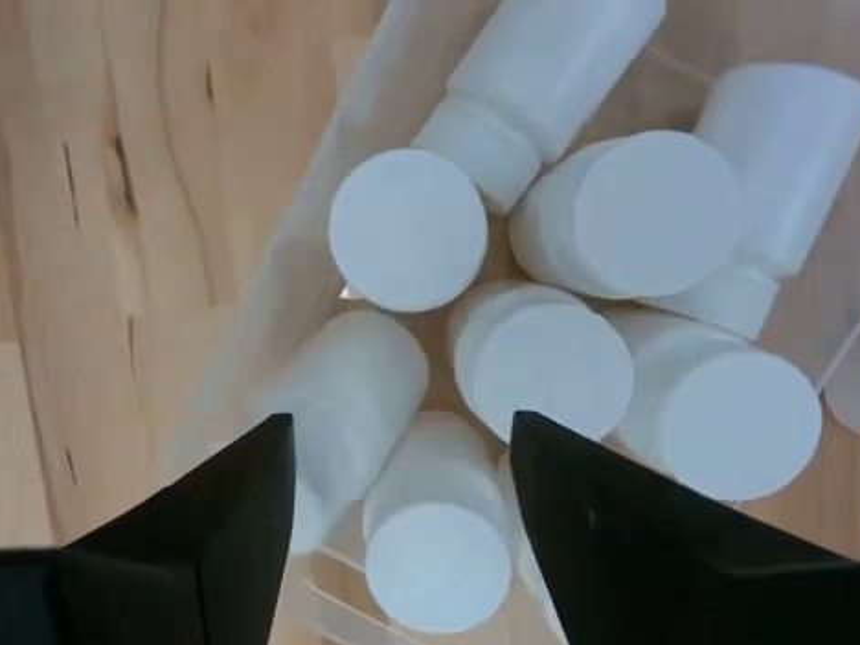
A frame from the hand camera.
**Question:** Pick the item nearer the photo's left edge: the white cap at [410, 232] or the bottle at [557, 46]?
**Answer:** the white cap

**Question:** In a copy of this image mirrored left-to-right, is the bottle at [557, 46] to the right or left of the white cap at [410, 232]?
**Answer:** left

